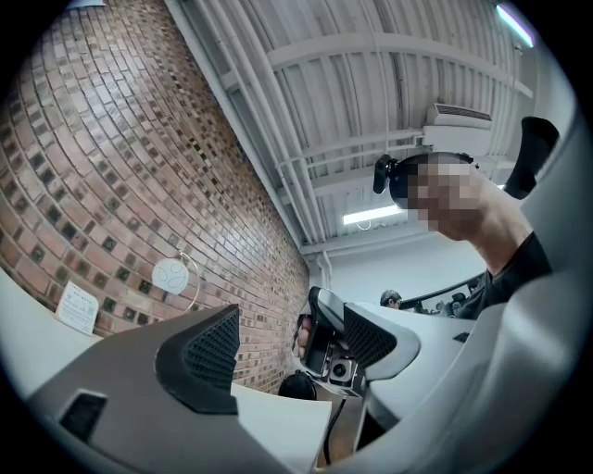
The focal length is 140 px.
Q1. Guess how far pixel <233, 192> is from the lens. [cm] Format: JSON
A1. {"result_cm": 103.9}

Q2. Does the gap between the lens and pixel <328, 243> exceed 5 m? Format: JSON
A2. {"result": false}

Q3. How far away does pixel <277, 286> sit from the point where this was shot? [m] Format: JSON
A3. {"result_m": 1.525}

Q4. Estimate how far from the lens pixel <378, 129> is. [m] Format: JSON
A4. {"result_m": 1.487}

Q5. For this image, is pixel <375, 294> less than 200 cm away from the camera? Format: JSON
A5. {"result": false}

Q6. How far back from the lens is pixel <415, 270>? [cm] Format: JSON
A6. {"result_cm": 235.6}

